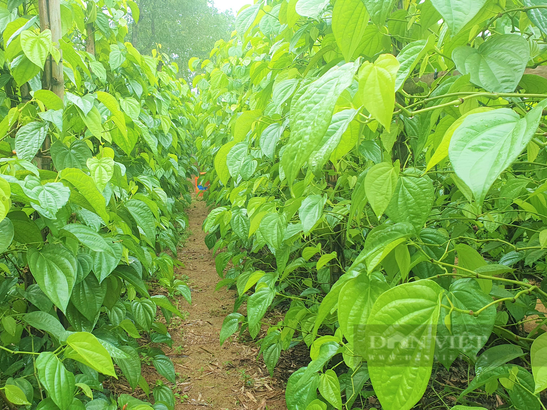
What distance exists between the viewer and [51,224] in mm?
1114

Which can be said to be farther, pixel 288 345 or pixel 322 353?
pixel 288 345

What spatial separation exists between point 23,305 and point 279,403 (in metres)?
1.39

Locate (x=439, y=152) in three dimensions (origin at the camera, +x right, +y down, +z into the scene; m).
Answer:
(0.26, -0.08, 0.61)

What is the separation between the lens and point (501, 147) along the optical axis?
0.50 m

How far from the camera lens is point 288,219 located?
5.04ft

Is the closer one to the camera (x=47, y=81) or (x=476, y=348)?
(x=476, y=348)

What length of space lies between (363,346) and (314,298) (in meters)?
1.51

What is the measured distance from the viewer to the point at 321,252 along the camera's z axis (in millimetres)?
1814

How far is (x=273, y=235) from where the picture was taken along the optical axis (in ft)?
4.88

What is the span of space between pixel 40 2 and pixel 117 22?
1.13m

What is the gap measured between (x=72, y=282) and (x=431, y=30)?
1.14 metres

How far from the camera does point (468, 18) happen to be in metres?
0.56

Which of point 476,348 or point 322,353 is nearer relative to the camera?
point 476,348

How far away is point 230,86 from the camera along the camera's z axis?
360 centimetres

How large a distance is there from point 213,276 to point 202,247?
3.58ft

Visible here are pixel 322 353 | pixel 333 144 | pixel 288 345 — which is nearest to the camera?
pixel 333 144

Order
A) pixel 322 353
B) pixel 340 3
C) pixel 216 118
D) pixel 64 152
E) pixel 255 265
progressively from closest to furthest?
1. pixel 340 3
2. pixel 322 353
3. pixel 64 152
4. pixel 255 265
5. pixel 216 118

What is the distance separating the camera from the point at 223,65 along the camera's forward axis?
13.9 feet

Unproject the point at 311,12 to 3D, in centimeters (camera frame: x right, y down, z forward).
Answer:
(9, -45, 91)

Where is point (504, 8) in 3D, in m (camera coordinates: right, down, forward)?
(0.41, -0.35, 0.71)

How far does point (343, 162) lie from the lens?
166cm

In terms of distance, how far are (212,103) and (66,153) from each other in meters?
3.85
